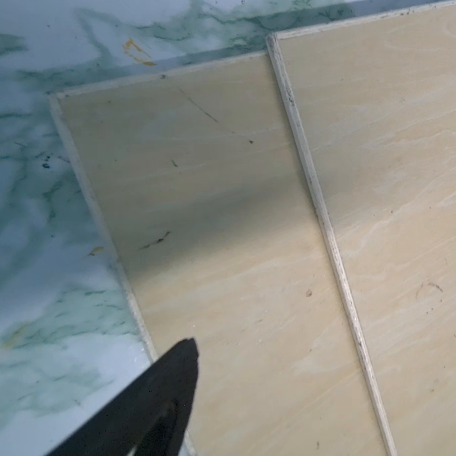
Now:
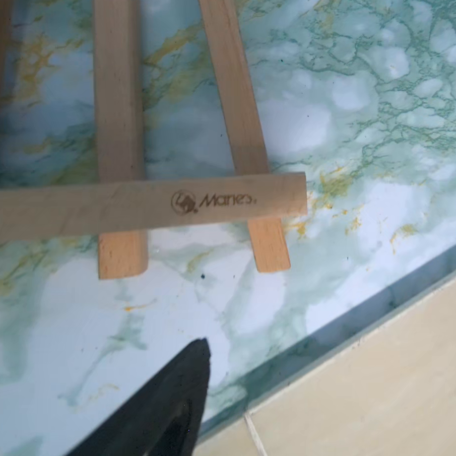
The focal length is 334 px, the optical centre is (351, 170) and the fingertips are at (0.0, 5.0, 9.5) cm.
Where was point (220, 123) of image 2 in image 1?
out of view
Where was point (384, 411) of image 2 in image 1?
[426, 98]
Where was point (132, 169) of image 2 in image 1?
out of view
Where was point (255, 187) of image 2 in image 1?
out of view
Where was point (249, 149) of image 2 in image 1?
out of view
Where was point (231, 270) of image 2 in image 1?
out of view
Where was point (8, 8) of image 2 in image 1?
out of view
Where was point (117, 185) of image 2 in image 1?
out of view
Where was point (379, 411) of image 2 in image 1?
[421, 96]
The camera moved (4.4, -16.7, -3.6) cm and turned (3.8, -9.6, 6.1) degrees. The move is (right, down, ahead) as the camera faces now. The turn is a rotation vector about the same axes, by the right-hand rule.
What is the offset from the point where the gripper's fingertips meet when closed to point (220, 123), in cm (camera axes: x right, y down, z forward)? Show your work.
Match in image 1: out of view, so can't triangulate
Estimated depth ~ 20.4 cm
Right of the camera ~ -8.0 cm
Down from the camera ~ -2.7 cm
Offset = (right, down, depth) - fingertips = (-8.0, -2.7, 20.4) - (0.0, 5.0, 9.5) = (-8.0, -7.7, 10.9) cm
Would closing now pinch that exact spot? no
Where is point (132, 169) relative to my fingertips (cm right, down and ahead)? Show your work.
Match in image 1: out of view, so can't triangulate
Estimated depth ~ 17.8 cm
Right of the camera = (x - centre x) * depth / focal length = (132 - 351) * 17.8 / 334 = -11.7 cm
Down from the camera = (y - centre y) * depth / focal length = (169 - 170) * 17.8 / 334 = -0.1 cm
Offset = (right, down, depth) - fingertips = (-11.7, -0.1, 17.8) - (0.0, 5.0, 9.5) = (-11.7, -5.1, 8.3) cm
Would closing now pinch that exact spot? no
